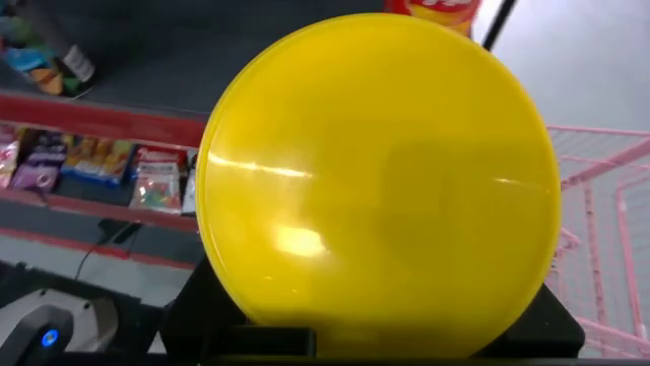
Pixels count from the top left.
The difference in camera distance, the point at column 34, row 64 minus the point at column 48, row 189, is -47.1 cm.
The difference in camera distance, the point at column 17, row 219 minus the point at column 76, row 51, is 89.5 cm.
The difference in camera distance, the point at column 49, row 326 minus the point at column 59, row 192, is -41.8 cm.
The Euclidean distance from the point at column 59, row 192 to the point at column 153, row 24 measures 60.6 cm.
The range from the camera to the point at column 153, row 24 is 44.8 cm.
